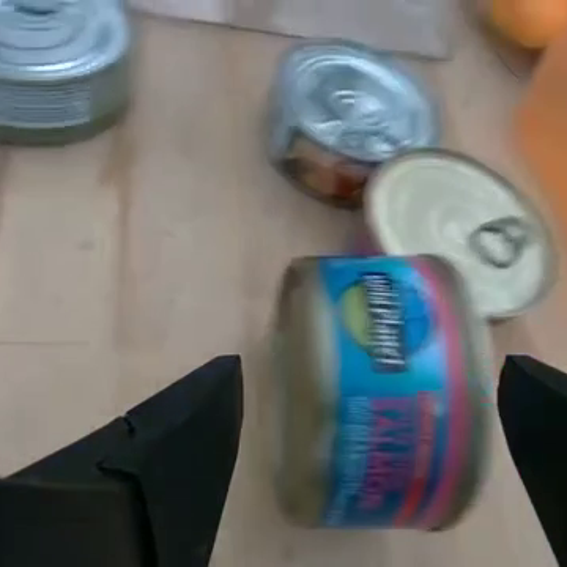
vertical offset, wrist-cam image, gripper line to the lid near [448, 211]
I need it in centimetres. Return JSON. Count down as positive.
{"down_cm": -1.0}

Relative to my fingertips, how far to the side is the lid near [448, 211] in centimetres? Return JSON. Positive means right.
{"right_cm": 4.3}

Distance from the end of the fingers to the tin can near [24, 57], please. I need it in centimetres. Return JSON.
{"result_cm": 18.6}

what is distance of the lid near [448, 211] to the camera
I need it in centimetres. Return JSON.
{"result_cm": 21.2}

